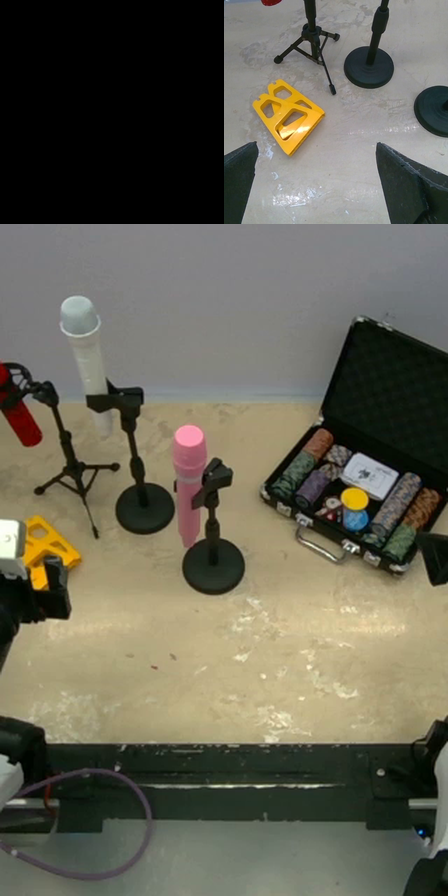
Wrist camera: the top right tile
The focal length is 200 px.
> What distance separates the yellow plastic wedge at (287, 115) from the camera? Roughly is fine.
~38 cm
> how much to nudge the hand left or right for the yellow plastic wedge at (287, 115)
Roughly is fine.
left by 7 cm
